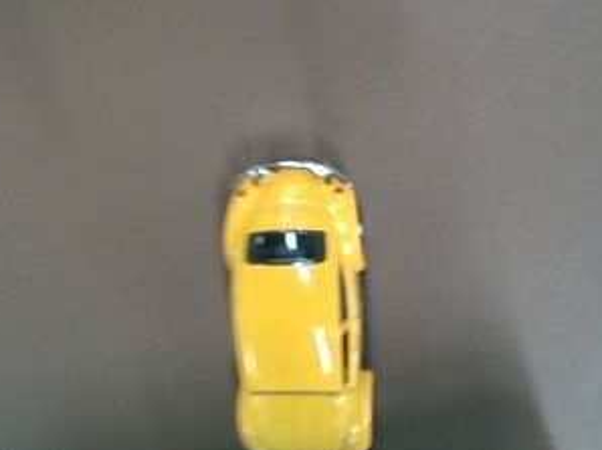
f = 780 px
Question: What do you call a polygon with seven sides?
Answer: A heptagon

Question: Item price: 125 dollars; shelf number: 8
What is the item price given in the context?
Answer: The item price is 125 dollars.

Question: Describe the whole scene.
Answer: A yellow toy car with a rounded, Beetle-like shape is seen from above on a plain grey-brown surface. It has a dark window and a silvery bumper at one end, and the bottom edge of the photo cuts off the other end. Nothing else is clearly visible around it.

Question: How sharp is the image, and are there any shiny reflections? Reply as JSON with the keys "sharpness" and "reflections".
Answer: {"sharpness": "slightly blurry", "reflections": true}

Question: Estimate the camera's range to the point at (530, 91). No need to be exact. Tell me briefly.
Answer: 253 millimeters, roughly.

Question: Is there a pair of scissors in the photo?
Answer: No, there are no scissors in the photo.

